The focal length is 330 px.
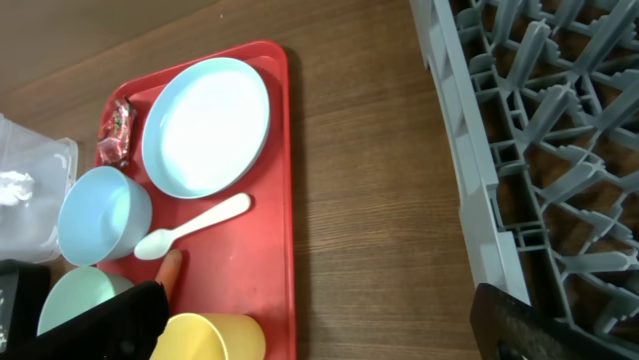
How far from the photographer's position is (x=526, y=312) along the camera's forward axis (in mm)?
73

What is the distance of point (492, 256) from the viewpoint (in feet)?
0.67

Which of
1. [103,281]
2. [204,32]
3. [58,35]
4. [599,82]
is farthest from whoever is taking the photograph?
[58,35]

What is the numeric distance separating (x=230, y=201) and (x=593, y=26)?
1.242ft

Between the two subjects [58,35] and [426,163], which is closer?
[426,163]

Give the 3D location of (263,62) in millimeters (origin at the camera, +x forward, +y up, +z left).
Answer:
(415, 150, 68)

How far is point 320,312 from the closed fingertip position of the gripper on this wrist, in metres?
0.23

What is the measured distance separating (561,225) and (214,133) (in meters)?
0.37

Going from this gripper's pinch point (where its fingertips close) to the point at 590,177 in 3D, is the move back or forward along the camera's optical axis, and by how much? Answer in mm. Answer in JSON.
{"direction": "forward", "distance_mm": 96}

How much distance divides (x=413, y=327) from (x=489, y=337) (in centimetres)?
21.5

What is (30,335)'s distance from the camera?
40.7 cm

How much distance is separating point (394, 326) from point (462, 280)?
7.1 centimetres

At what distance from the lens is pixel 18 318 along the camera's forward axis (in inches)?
15.73

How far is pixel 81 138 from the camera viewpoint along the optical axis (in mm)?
502

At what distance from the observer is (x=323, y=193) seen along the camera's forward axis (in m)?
0.34

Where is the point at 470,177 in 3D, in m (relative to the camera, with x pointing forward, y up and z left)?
(0.231, 0.001, -0.110)

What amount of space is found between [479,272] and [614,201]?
12.1 centimetres

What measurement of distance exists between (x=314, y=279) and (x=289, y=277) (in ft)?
0.08

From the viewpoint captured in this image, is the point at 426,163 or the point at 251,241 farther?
the point at 251,241

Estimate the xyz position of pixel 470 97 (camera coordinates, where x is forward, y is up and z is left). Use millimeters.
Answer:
(214, 54, -102)

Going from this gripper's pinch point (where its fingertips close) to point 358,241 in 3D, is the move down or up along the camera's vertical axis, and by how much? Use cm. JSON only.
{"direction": "down", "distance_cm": 2.5}

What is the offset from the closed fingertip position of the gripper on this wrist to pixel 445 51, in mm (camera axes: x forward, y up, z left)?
(144, 129, -96)

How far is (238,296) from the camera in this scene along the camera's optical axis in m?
0.34

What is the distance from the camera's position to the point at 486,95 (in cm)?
29.3

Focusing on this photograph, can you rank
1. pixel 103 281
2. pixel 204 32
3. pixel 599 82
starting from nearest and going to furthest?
pixel 599 82, pixel 103 281, pixel 204 32

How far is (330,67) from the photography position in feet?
1.25

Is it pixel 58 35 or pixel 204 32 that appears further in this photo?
pixel 58 35
